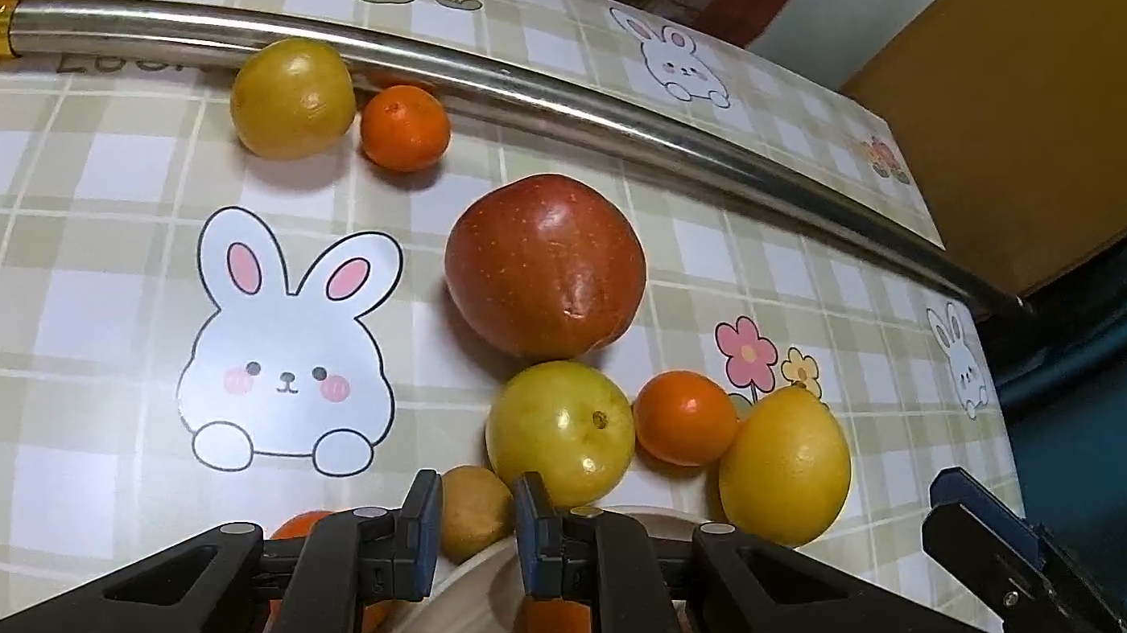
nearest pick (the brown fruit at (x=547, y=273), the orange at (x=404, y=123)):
brown fruit
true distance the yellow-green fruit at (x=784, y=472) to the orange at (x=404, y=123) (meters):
0.190
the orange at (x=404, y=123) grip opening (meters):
0.035
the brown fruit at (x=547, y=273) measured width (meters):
0.065
